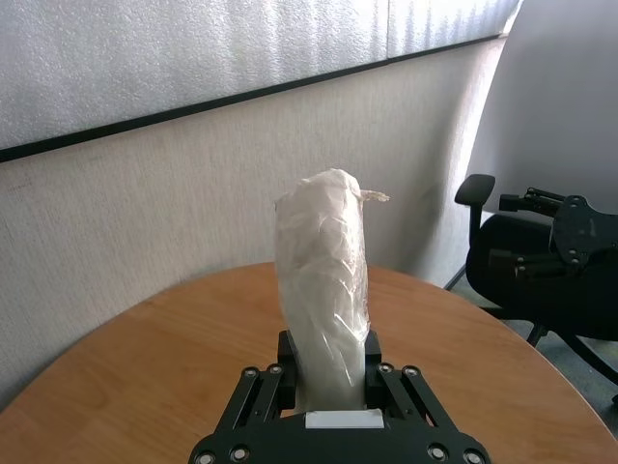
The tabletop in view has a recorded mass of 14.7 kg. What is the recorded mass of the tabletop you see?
The tabletop's recorded mass is 14.7 kg.
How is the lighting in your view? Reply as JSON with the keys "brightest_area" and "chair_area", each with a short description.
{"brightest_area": "the frosted panel at the top and a strip of light on the wall", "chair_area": "dim and shadowy"}
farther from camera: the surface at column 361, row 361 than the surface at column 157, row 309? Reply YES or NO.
NO
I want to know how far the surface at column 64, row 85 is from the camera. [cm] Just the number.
37.5
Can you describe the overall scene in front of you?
I see a wooden table with a curved edge beside a pale wall, with a frosted or textured panel above a dark strip. A whitish, plastic-wrapped object stands upright at my black gripper. To the right there is a black office chair with an armrest.
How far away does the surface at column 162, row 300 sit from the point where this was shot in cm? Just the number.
53.8
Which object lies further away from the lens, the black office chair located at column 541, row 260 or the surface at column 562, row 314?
surface at column 562, row 314
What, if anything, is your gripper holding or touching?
My gripper is holding an upright, whitish object wrapped in crinkled plastic.
